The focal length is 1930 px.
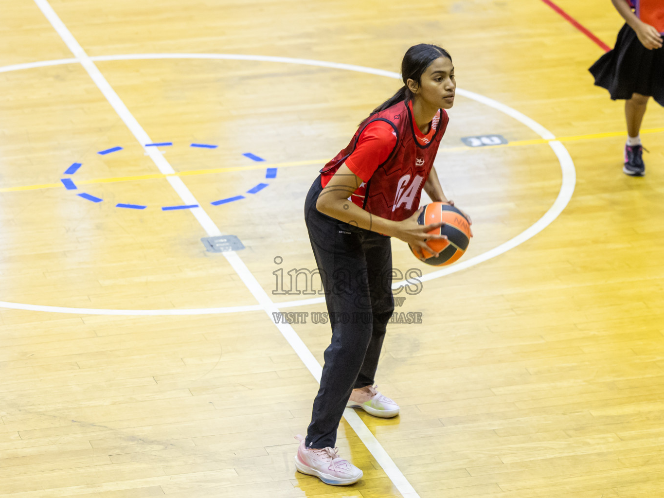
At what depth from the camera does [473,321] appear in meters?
9.99

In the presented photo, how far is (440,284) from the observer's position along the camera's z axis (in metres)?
10.7

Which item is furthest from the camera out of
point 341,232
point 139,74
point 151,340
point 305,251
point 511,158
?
point 139,74

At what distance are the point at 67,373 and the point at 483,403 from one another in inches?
76.8

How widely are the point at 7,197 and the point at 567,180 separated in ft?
12.2

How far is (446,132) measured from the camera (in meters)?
14.0

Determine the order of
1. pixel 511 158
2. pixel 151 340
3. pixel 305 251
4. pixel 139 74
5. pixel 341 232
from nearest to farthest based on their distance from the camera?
1. pixel 341 232
2. pixel 151 340
3. pixel 305 251
4. pixel 511 158
5. pixel 139 74

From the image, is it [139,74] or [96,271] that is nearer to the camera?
[96,271]

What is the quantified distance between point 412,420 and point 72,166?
17.0 feet

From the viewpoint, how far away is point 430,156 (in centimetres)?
736

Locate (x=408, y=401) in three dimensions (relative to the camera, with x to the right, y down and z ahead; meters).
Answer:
(0.35, 0.69, 8.78)

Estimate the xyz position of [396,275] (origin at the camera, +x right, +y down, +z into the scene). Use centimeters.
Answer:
(36, 15, 1089)

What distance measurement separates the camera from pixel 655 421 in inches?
333

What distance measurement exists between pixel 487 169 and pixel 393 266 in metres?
2.28

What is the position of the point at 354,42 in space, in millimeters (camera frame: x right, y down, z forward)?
(209, -1885, 17593)

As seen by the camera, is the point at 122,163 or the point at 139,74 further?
the point at 139,74

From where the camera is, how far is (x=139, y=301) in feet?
33.5

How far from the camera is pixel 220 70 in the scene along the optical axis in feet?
53.2

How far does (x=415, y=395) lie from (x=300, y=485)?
131 centimetres

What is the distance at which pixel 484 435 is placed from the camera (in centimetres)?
831

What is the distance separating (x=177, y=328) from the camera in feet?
32.0

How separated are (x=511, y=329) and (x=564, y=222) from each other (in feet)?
7.37

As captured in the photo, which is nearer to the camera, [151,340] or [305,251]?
[151,340]
